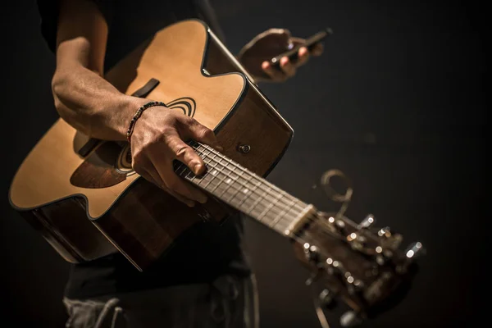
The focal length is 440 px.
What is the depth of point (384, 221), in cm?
122.1
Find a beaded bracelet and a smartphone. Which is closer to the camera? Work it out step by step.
Beaded bracelet: pixel (138, 116), depth ≈ 59.1 cm
Smartphone: pixel (296, 48), depth ≈ 91.5 cm
Depths: 59.1 < 91.5
Closer to the camera: beaded bracelet
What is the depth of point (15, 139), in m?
1.244
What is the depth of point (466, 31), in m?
1.164
